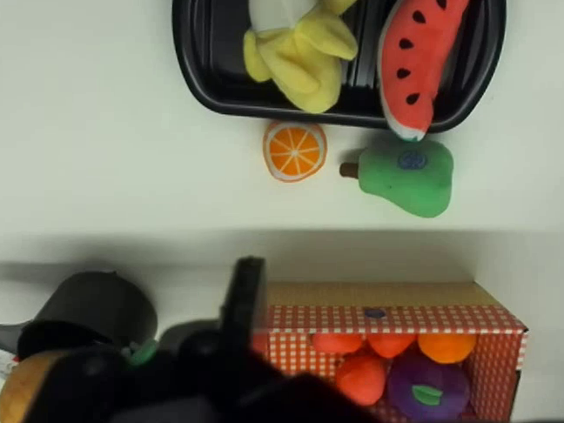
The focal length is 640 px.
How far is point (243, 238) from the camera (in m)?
0.625
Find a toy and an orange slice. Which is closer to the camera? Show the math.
Toy: at (298, 41), depth ≈ 47.8 cm
Orange slice: at (295, 147), depth ≈ 53.5 cm
Comparison: 47.8 < 53.5
Closer to the camera: toy
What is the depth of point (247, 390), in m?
0.099
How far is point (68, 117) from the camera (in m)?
0.563
